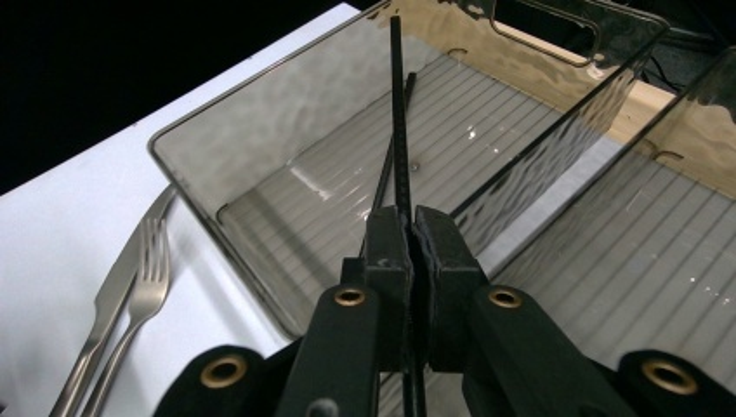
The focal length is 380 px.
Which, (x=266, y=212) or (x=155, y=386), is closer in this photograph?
(x=155, y=386)

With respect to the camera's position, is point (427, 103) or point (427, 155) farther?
point (427, 103)

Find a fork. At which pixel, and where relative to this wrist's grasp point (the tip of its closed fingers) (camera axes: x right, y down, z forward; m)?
(143,294), offset (-0.150, 0.048, 0.124)

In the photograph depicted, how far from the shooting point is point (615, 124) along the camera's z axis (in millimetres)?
262

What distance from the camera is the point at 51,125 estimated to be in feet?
1.136

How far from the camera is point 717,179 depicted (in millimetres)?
229

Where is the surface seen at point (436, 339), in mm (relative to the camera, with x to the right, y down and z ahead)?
(14, 26, 75)

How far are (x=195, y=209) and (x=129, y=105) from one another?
269 mm

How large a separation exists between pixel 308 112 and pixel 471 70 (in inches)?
5.74

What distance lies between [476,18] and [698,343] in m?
0.260

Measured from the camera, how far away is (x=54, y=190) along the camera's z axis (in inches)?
12.01

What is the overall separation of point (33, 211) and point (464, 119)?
1.132 feet

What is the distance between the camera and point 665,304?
0.195 m

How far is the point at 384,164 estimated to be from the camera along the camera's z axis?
0.892 ft

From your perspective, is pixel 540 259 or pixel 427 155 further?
pixel 427 155

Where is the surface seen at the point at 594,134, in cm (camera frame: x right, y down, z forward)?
(14.5, -4.7, 24.0)

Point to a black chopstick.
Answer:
(400, 122)

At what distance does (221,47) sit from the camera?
40.0 centimetres

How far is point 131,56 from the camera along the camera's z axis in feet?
1.181
